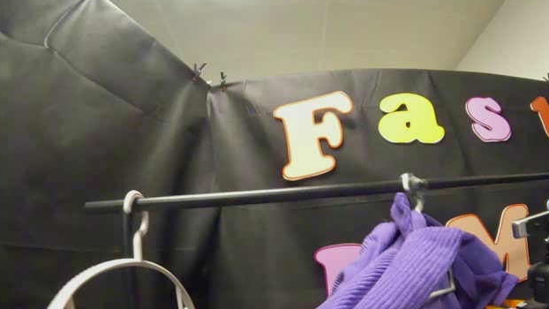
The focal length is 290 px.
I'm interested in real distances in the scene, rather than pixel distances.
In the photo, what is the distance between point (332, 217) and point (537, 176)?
1.794 feet

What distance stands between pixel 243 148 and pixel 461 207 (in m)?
0.714

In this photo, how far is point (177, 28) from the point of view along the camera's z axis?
6.030ft

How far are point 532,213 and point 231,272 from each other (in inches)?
38.50

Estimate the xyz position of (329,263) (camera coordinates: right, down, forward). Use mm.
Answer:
(144, 326, 685)

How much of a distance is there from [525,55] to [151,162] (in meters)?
2.188

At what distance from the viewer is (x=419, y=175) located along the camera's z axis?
767mm

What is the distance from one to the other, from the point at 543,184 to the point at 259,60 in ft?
6.984

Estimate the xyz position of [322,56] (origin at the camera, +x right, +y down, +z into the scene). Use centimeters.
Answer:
(36.6, -92.5, 218.6)

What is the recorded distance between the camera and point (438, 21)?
171.2 centimetres

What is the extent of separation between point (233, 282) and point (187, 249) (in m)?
0.173

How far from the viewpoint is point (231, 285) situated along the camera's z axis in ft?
2.240

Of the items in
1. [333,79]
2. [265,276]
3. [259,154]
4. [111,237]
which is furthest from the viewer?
[333,79]

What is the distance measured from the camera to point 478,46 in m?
1.768

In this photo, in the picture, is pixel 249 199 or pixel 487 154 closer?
pixel 249 199

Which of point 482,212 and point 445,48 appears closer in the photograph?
point 482,212

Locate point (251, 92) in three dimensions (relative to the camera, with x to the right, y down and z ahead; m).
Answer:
(-0.091, -0.278, 1.084)

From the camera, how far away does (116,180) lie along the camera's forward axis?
512 mm

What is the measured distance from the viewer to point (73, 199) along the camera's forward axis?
0.389m

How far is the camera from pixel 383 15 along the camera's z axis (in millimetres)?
1753

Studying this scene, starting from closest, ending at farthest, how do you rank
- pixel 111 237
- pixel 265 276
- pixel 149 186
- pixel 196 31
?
1. pixel 111 237
2. pixel 149 186
3. pixel 265 276
4. pixel 196 31

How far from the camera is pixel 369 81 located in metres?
1.014

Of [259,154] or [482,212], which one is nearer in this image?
[482,212]
